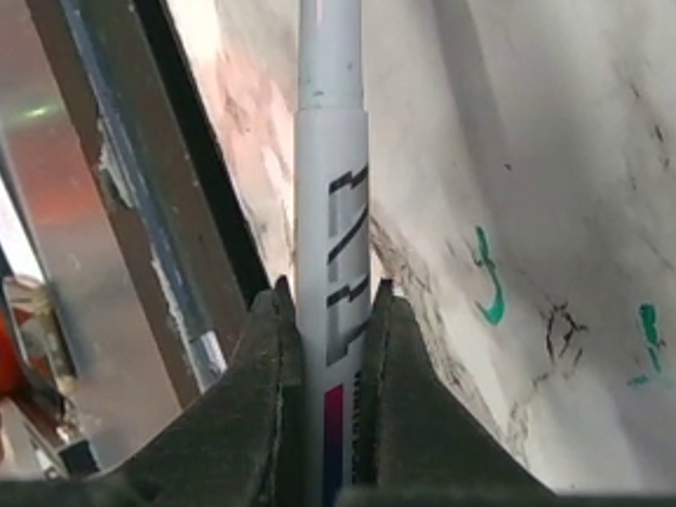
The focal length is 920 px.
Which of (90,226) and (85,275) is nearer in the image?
(90,226)

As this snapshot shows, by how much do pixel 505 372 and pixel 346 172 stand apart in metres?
0.06

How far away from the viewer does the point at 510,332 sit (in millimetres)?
156

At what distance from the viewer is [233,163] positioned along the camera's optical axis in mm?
244

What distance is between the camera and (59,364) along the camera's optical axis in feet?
2.13

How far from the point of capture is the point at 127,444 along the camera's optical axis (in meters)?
0.58

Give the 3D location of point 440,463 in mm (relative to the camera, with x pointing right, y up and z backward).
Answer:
(9, -18, -82)

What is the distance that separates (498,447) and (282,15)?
0.406 feet

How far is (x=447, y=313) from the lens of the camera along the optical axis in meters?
0.17

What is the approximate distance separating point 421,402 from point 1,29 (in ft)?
1.38

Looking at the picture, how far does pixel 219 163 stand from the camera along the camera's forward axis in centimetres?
28.7

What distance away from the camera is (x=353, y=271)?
119 mm

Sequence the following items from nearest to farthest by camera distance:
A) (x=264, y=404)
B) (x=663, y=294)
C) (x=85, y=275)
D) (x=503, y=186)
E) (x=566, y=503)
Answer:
(x=566, y=503) → (x=264, y=404) → (x=663, y=294) → (x=503, y=186) → (x=85, y=275)

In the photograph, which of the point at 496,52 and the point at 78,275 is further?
the point at 78,275

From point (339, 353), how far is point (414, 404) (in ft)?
0.07

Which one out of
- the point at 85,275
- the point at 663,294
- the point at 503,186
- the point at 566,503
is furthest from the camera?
the point at 85,275

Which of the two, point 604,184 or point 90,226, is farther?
point 90,226

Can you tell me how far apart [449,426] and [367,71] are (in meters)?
0.09

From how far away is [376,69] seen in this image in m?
0.16

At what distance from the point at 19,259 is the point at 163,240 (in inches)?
16.20

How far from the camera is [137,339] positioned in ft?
1.44

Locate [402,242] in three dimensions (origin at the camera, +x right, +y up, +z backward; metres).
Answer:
(0.013, 0.002, -0.179)

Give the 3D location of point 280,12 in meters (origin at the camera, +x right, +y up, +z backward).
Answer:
(-0.012, 0.050, -0.188)
